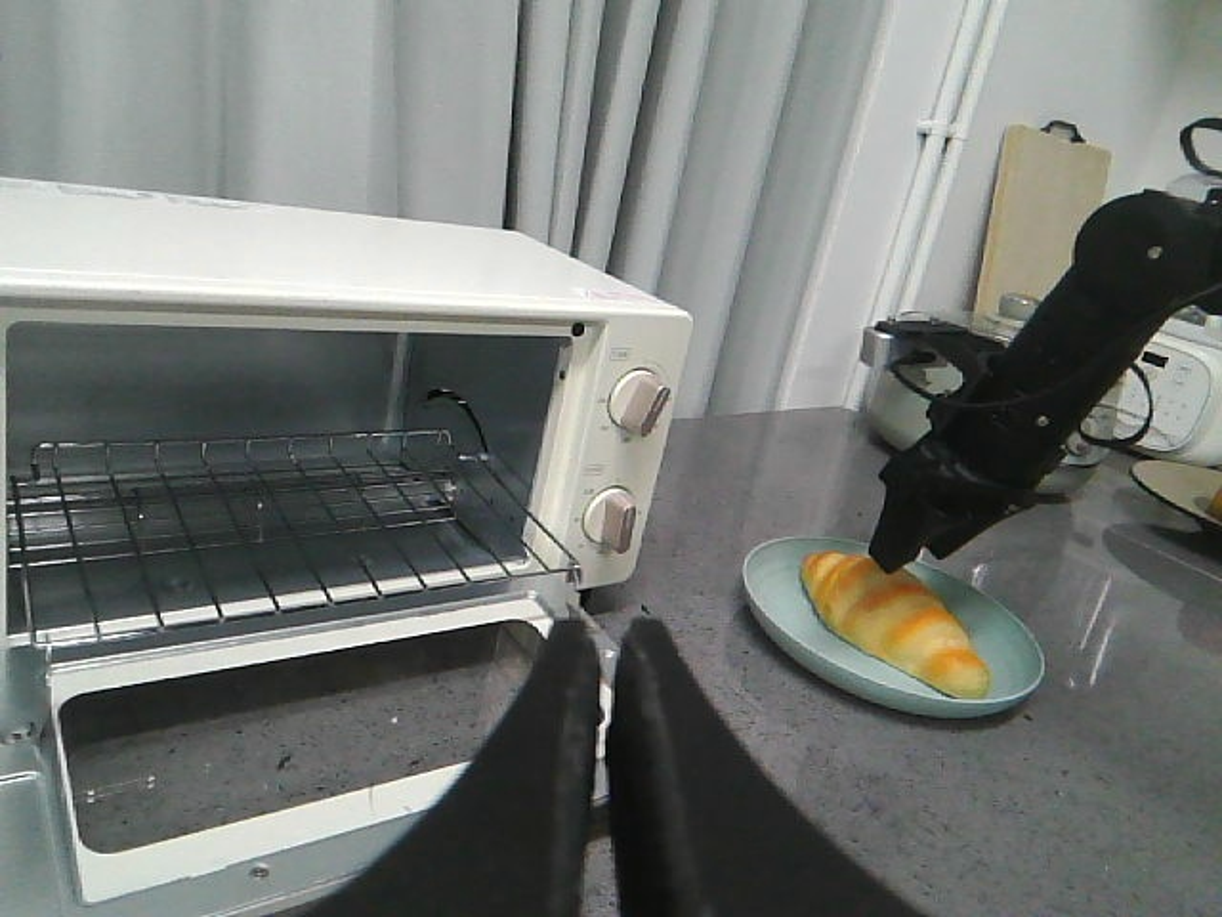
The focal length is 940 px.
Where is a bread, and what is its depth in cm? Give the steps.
Position in the image: (884, 612)
Edge pixels: (803, 569), (985, 663)
Size in the image = sqrt((985 - 803)^2 + (663 - 569)^2) = 205 px
Real size ≈ 13.1 cm
Distance = focal length * real size / size in the image = 940 * 13.1 / 205 = 60.1 cm
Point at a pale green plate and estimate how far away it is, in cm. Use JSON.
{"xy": [783, 610], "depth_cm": 64.1}
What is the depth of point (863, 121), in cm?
104.1
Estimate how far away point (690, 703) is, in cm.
9.1
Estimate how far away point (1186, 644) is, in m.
0.731
